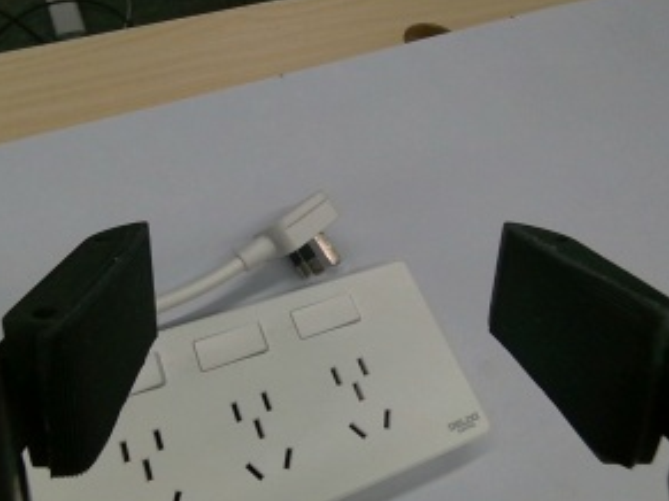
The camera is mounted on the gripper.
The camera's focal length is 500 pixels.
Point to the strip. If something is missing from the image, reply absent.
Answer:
<288, 412>
